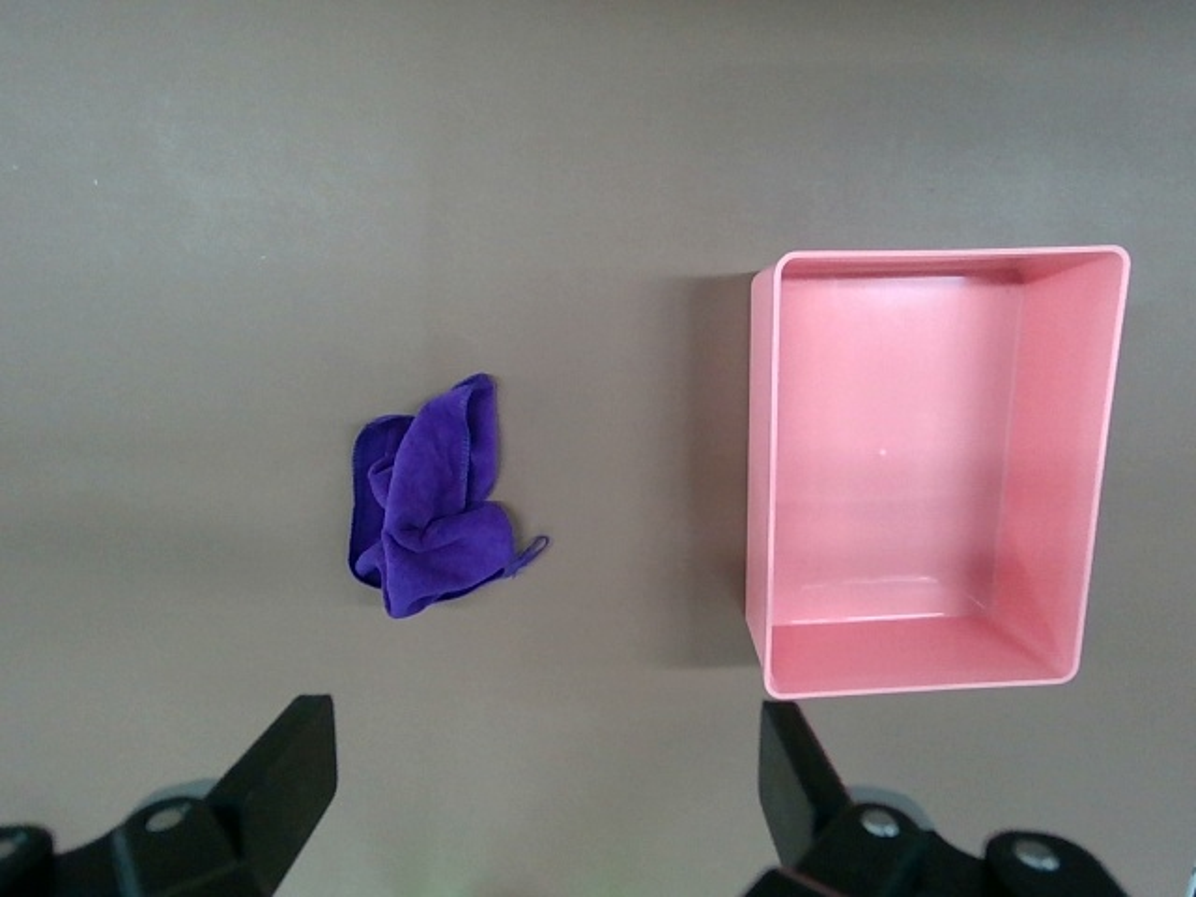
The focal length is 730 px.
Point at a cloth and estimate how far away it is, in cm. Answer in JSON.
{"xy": [430, 541], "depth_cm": 54.3}
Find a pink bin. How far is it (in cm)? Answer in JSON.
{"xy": [931, 387], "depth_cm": 59.1}
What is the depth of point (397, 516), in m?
0.517
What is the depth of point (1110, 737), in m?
0.669
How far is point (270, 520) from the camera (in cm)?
59.3
